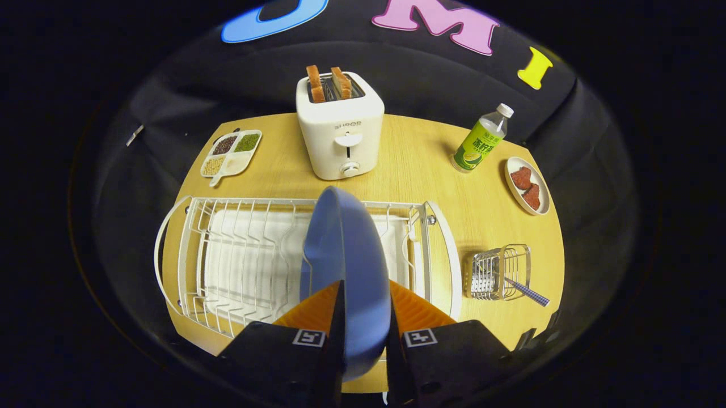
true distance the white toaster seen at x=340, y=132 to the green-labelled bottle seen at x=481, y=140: 26.5 cm
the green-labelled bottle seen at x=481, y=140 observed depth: 28.4 cm
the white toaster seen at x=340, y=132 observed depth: 22.0 cm
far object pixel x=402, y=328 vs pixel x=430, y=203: Pixel x=430, y=203
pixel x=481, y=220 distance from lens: 33.1 cm
